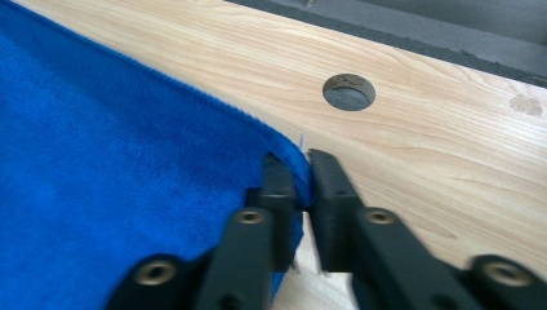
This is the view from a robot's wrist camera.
Of the two, the spot at (80, 136) and the spot at (92, 239), which one is farther back? Use a full sentence. -> As for the spot at (80, 136) and the spot at (92, 239), the farther away is the spot at (80, 136).
Of the two, the spot at (505, 22) and the spot at (502, 224), which one is farther back? Use a full sentence. -> As for the spot at (505, 22) and the spot at (502, 224), the farther away is the spot at (505, 22).
Of the two, the spot at (134, 164) and the spot at (432, 26), which one is farther back? Use a full sentence. -> As for the spot at (134, 164) and the spot at (432, 26), the farther away is the spot at (432, 26).
